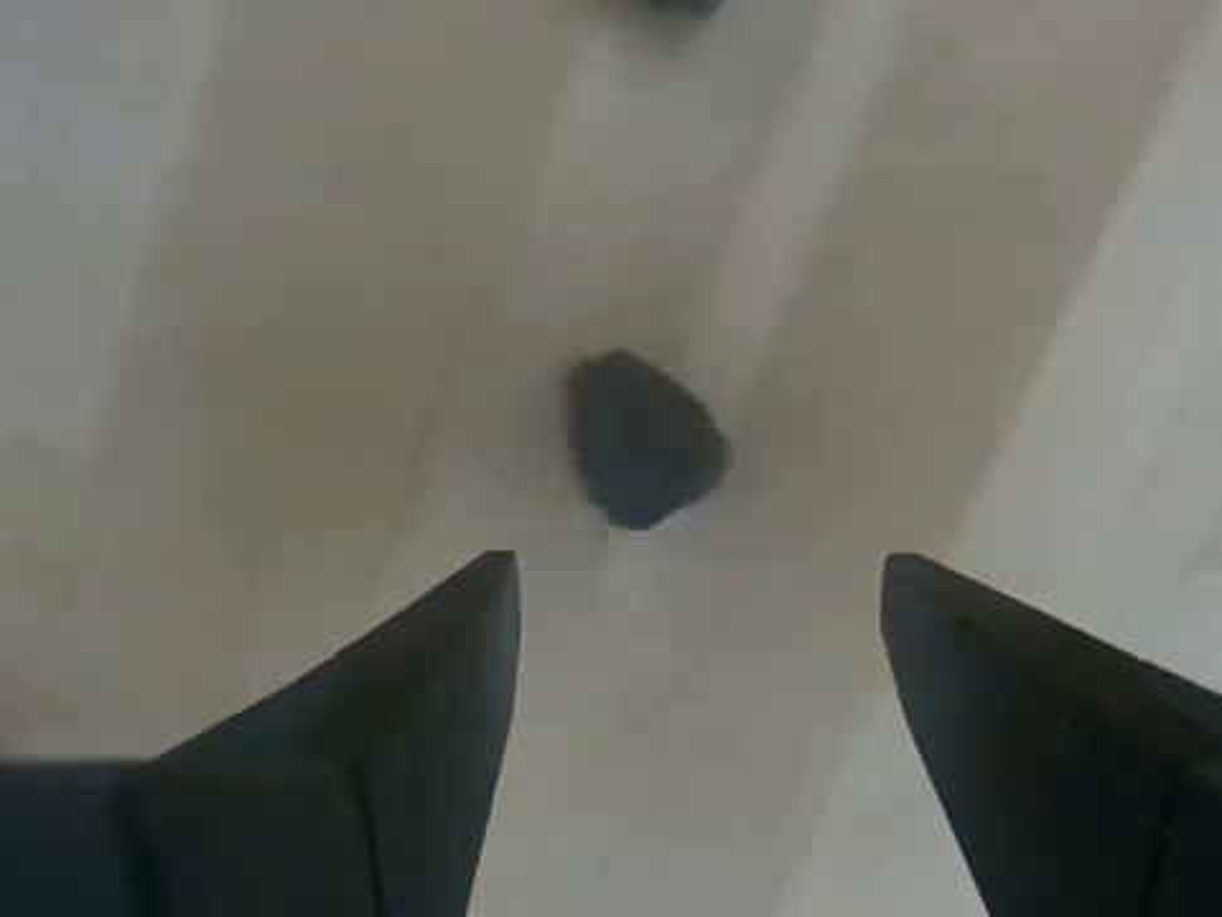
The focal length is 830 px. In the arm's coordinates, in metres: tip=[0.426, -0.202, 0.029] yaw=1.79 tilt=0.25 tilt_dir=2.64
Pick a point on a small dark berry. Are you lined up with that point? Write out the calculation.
Small dark berry: at (642, 439)
Spot straight below the gripper: (641, 538)
Error right in the image ~ 0.000 m
Error up in the image ~ 0.016 m
Image right, in the arm's axes = (cos(yaw), sin(yaw)) = (cos(1.79), sin(1.79)) = (-0.217, 0.976)
Image up, in the arm's axes = (-sin(yaw), cos(yaw)) = (-0.976, -0.217)
Move = error right * image right + error up * image up = 0.000 * (-0.217, 0.976) + 0.016 * (-0.976, -0.217) = (-0.016, -0.003) m
Goal = tip + move = (0.426, -0.202) + (-0.016, -0.003) = (0.410, -0.205) m
Distance to move = sqrt((-0.016)**2 + (-0.003)**2) = 0.016 m
Lined up (within 0.02 m)? 0.016 < 0.02, so yes
